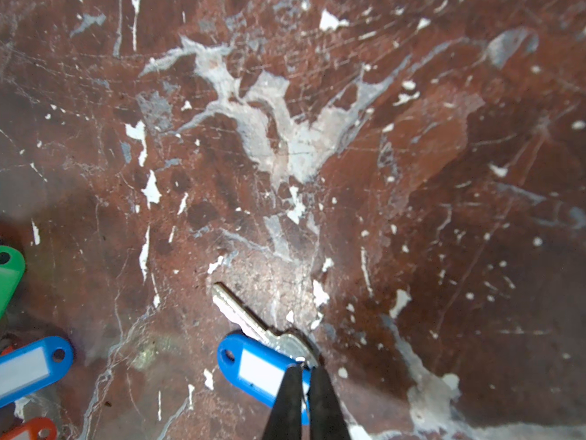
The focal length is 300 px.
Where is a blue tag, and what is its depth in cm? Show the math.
Location: (14, 375)
Opposite edges: (3, 356), (23, 396)
Span in pixels = sqrt((23 - 3)**2 + (396 - 356)**2) = 45 px
Physical span ~ 2.2 cm
Depth = focal length * physical span / span in pixels = 300 * 2.2 / 45 = 14.7 cm
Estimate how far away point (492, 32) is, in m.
0.083
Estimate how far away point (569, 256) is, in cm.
8.5
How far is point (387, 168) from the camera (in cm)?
9.7
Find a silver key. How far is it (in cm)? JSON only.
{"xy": [287, 342], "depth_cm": 11.7}
